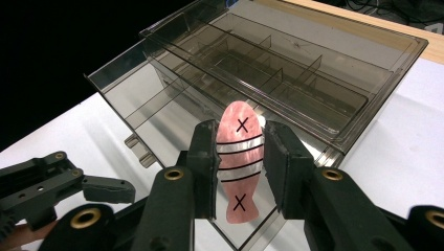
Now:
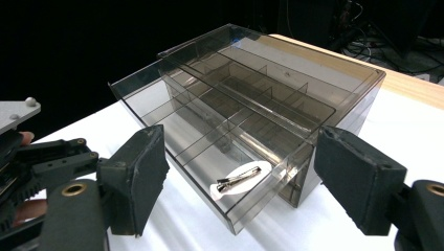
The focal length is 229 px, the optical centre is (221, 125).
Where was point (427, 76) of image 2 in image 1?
[441, 26]
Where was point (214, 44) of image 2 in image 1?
[205, 13]
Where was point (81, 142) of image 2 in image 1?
[60, 157]
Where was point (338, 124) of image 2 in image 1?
[374, 119]
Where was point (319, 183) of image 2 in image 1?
hidden
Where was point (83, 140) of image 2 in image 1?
[62, 154]
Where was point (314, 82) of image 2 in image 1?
[332, 54]
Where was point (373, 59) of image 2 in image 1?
[381, 9]
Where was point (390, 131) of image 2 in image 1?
[418, 105]
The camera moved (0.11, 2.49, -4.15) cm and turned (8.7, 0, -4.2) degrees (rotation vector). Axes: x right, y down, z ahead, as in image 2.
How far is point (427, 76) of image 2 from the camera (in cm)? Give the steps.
Match in image 1: (441, 26)
Lens distortion: small
With the camera's turn undone = (441, 26) rotated by (-8.7, 0, 4.2) degrees = (436, 80)
Parallax in x = 436 − 427 = 9 px, too small to triangulate
Estimated depth ≈ 121.2 cm
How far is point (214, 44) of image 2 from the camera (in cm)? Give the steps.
Match in image 1: (205, 13)
Lens distortion: small
With the camera's turn undone = (205, 13) rotated by (-8.7, 0, 4.2) degrees = (212, 53)
Parallax in y = 53 − 44 = 9 px, too small to triangulate
Estimated depth ≈ 34.4 cm
